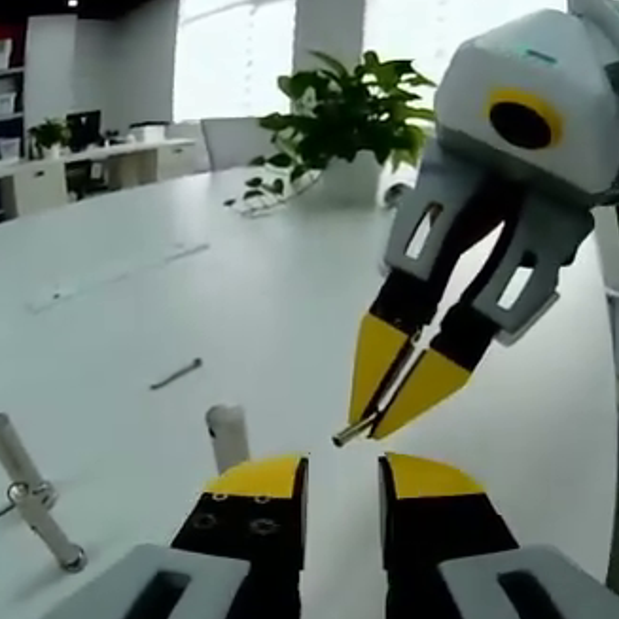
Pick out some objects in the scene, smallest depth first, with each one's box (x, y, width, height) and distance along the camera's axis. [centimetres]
- silver metal tube: [8, 483, 77, 89], 13.3 cm
- green potted plant: [240, 51, 195, 153], 80.4 cm
- green potted plant: [30, 117, 40, 40], 243.3 cm

